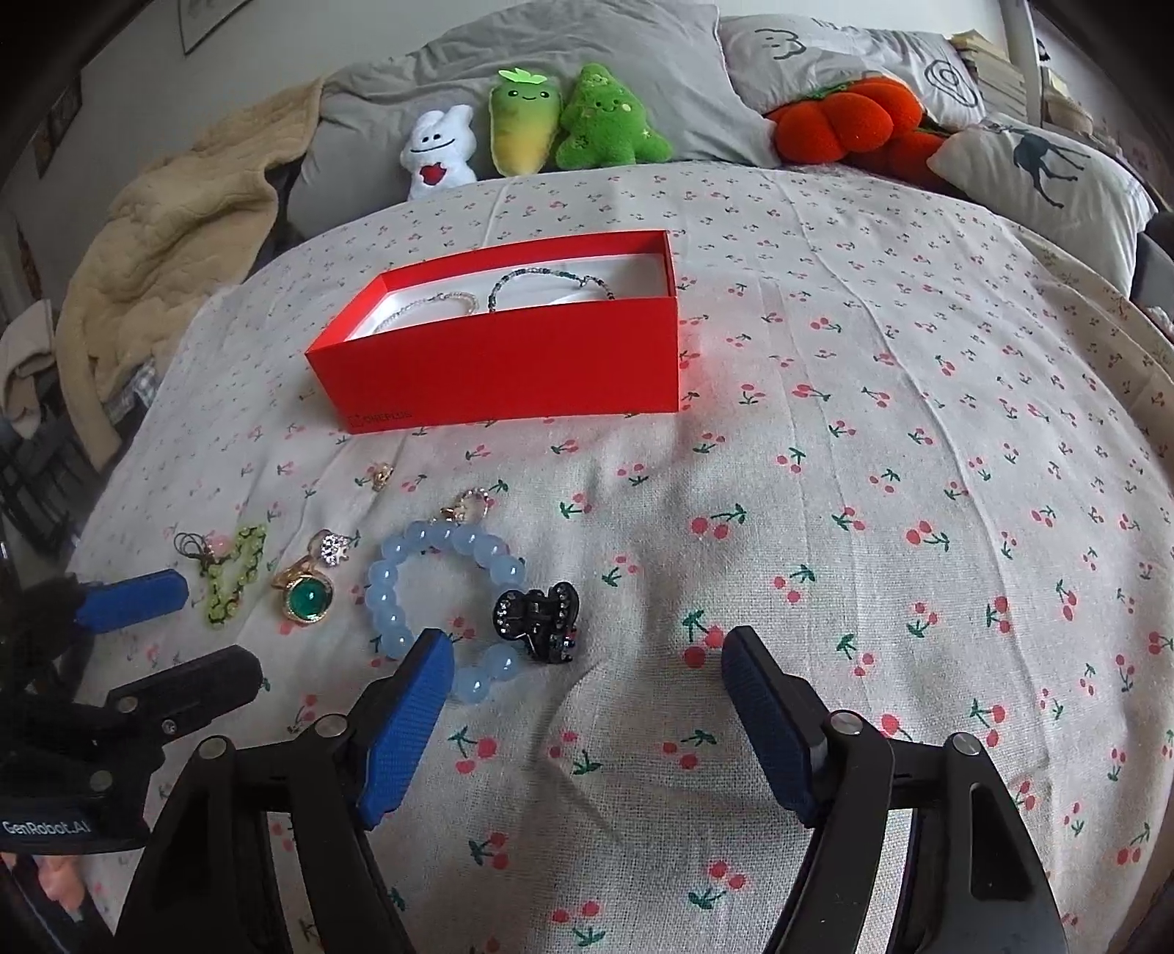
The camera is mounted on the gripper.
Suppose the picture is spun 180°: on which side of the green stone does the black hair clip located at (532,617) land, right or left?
left

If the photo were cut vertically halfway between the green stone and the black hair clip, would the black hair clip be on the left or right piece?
right

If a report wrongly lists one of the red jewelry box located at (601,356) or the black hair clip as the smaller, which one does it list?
the red jewelry box

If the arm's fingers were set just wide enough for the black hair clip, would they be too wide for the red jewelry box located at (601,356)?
no

